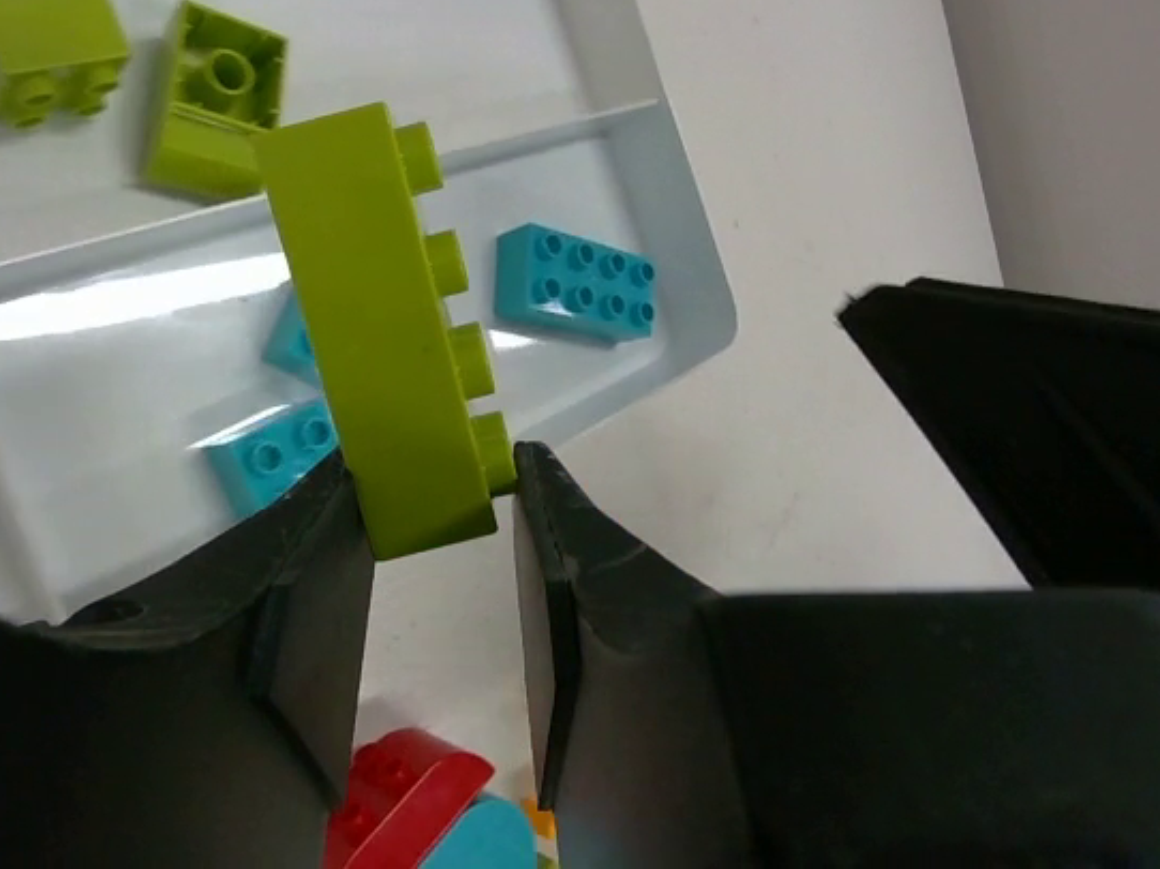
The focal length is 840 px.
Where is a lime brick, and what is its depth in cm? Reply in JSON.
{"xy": [345, 174], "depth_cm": 11.4}
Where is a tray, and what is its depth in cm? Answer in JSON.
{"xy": [60, 364], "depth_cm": 22.0}
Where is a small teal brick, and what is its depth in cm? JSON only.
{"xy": [559, 281], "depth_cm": 29.8}
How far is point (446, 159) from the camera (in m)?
0.279
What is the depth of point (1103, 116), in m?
0.545
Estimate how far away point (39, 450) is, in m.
0.215
